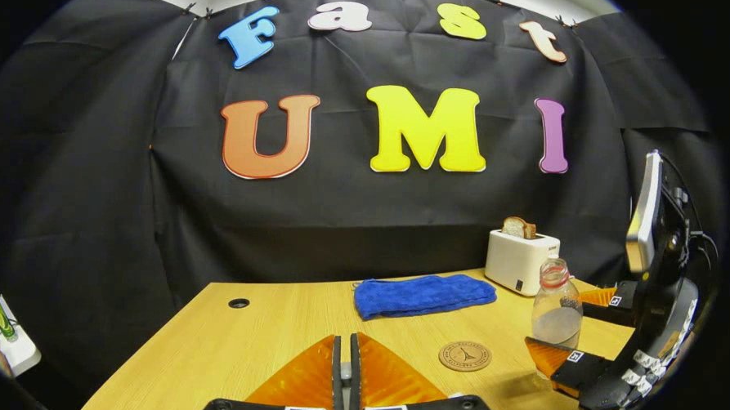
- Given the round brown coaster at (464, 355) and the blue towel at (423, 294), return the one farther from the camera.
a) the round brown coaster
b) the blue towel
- b)
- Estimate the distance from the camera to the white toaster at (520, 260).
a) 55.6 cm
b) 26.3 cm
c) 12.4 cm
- a)
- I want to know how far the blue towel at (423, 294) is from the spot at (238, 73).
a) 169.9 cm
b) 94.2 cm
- b)
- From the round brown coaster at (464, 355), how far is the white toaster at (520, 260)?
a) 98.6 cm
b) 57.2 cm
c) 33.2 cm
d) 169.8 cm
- c)
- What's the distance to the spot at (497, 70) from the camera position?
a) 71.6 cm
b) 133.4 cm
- a)
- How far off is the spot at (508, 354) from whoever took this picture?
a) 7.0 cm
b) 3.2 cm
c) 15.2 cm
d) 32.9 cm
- d)
